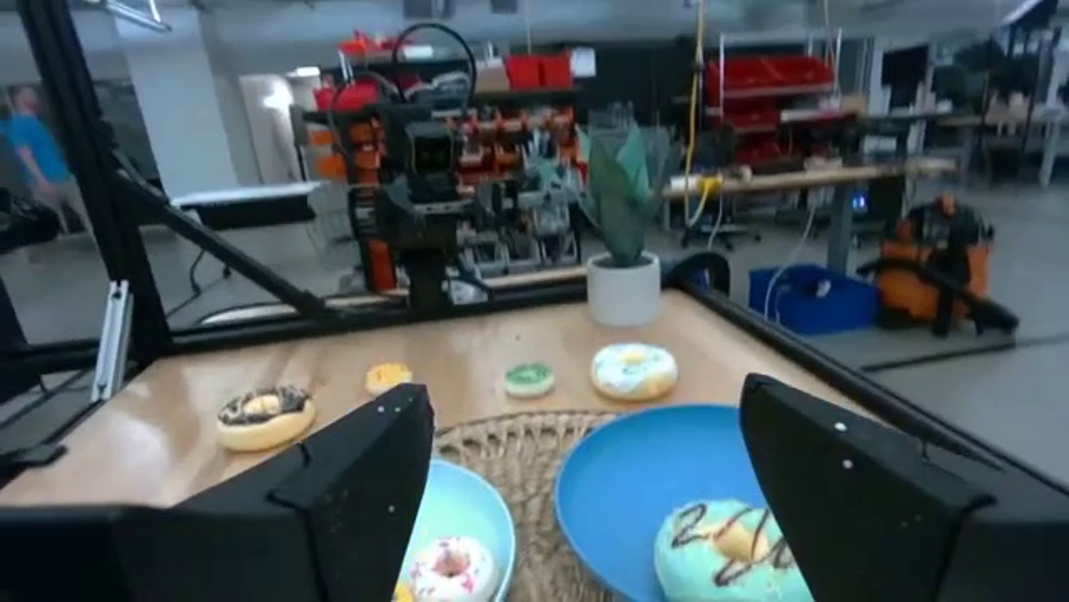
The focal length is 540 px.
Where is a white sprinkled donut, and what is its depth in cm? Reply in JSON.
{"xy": [632, 367], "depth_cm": 50.5}
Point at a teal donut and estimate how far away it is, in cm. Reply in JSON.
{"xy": [699, 576], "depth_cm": 25.2}
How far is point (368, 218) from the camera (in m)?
0.553
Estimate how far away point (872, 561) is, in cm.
7.1
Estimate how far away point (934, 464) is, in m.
0.068
